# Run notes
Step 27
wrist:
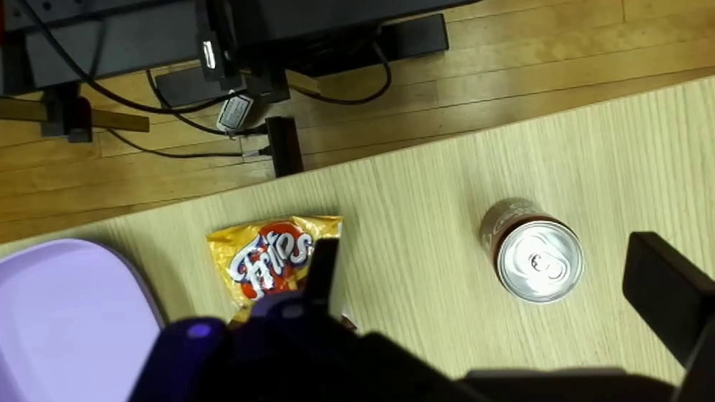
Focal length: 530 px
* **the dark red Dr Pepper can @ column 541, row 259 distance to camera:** 33.0 centimeters
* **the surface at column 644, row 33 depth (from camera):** 104.6 centimeters
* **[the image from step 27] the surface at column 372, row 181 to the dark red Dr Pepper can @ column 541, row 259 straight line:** 16.3 centimeters
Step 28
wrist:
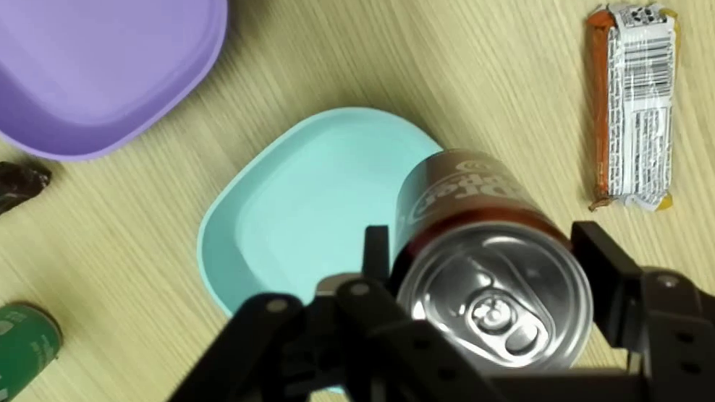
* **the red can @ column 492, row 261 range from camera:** 14.3 centimeters
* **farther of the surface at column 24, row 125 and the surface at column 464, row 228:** The surface at column 24, row 125
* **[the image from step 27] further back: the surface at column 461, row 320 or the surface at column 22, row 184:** The surface at column 22, row 184
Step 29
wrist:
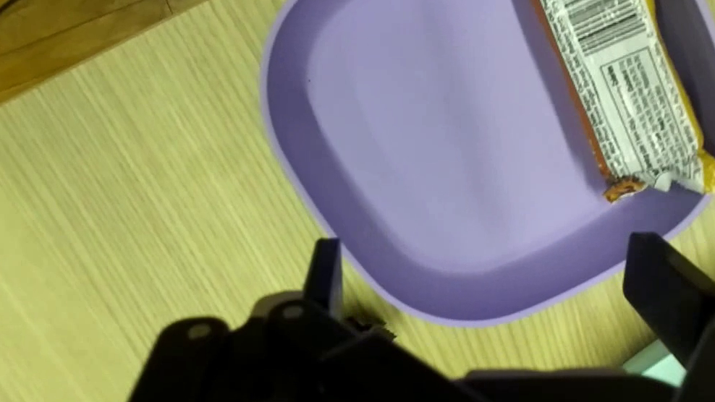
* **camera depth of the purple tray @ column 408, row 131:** 25.8 centimeters
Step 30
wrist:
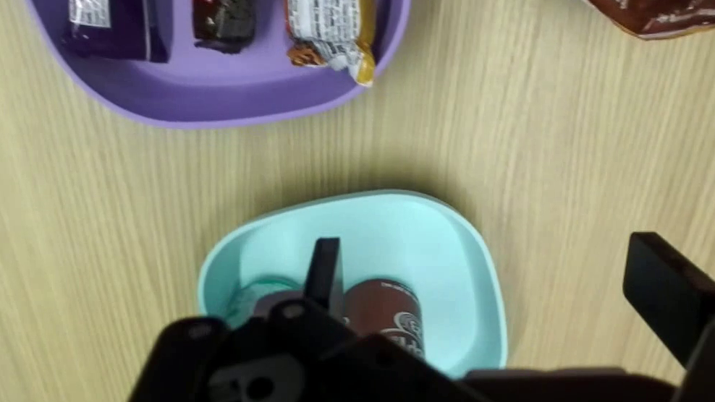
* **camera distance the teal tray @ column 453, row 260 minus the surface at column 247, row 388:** 24.0 centimeters
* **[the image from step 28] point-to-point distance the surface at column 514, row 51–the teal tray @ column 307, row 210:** 16.6 centimeters
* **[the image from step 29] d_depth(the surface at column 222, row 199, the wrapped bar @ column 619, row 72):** 6.8 centimeters
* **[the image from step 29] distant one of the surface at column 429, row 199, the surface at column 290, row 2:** The surface at column 429, row 199
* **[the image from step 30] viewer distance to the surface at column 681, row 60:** 28.1 centimeters
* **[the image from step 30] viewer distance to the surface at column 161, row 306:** 37.6 centimeters
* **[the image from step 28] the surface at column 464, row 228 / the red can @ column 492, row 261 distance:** 1.2 centimeters
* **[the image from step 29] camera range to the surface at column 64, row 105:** 27.0 centimeters
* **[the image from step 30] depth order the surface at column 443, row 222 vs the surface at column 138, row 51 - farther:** The surface at column 443, row 222
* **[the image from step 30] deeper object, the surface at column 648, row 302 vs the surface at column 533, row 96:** The surface at column 533, row 96
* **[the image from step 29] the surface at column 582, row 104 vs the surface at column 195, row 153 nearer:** The surface at column 582, row 104
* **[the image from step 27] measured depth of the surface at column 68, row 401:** 50.1 centimeters
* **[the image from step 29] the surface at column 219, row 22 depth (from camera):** 25.1 centimeters
